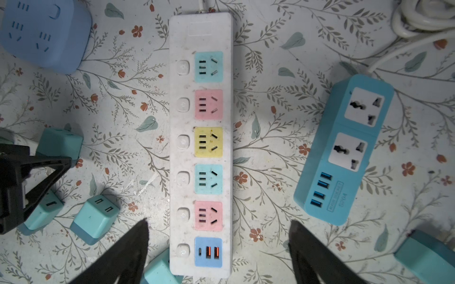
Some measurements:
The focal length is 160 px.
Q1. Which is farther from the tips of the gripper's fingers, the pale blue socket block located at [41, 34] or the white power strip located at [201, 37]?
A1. The pale blue socket block.

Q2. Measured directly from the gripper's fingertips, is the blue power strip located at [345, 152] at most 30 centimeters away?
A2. Yes.

